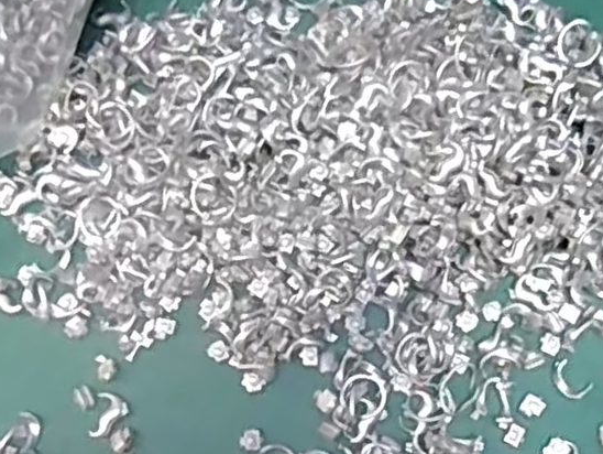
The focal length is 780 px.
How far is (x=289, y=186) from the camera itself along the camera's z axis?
365 millimetres

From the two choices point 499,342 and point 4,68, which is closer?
point 499,342

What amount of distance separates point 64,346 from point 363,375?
5.28 inches

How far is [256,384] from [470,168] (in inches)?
5.33

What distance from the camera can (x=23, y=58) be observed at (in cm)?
37.9

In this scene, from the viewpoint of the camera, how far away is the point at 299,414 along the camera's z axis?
33.6 cm

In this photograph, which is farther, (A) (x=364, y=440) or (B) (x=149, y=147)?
(B) (x=149, y=147)

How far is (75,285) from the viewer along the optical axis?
35.7 cm

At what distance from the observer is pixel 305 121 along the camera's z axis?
0.365m

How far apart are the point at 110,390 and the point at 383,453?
0.404 feet

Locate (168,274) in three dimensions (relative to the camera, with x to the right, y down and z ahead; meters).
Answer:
(-0.059, 0.022, 0.353)

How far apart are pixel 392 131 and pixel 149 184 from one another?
11.3 centimetres

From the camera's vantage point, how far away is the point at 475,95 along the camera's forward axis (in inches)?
14.04

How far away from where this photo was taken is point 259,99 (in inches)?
14.11

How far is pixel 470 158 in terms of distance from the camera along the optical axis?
35.2 centimetres

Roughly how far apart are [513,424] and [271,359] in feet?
0.359

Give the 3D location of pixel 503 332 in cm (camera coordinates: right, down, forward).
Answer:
(9.0, 4.7, 34.3)

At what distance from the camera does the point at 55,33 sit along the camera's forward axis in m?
0.377

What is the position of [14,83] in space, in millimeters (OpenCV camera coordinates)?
(-136, -67, 384)

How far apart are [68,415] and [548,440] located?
0.685 feet
